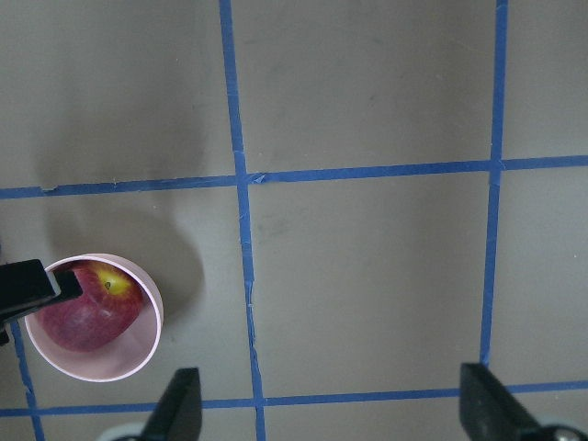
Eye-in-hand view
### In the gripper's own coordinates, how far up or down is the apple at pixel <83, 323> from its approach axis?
down: 50 mm

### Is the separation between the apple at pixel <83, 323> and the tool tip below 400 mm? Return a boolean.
true

